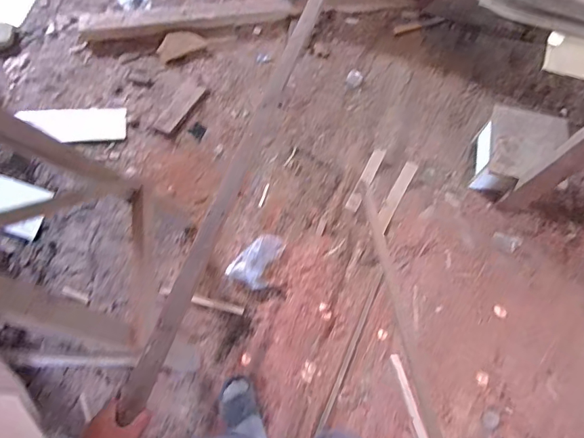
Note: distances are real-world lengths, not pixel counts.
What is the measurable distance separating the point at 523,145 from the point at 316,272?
2.801 feet

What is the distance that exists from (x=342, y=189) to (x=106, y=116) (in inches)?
39.35

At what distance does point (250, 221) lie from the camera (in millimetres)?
1637

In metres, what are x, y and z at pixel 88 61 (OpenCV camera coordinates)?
(-0.870, -0.670, 1.832)

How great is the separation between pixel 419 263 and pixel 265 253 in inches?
22.36

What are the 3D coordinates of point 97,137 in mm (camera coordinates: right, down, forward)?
(-762, -318, 1674)

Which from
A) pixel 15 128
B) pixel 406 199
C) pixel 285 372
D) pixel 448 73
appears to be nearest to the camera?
pixel 15 128

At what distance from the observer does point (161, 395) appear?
1.372 meters

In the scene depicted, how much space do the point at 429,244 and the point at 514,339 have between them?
0.428 metres

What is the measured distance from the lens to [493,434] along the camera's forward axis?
1398mm

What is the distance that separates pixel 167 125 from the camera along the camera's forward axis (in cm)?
175.5

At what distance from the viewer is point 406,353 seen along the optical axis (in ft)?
4.759

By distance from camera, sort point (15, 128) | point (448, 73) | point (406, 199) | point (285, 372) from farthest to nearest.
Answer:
point (448, 73)
point (406, 199)
point (285, 372)
point (15, 128)

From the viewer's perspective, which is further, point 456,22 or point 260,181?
point 456,22

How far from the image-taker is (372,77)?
1876 millimetres

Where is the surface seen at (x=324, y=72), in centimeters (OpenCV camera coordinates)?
(13.9, -63.3, 188.1)

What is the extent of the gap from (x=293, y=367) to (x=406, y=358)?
38.6 cm

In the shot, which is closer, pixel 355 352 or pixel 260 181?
pixel 355 352

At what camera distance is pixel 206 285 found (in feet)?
5.021

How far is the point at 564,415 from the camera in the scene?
140.1 centimetres

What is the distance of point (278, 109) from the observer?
1.779m

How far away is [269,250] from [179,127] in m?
0.654
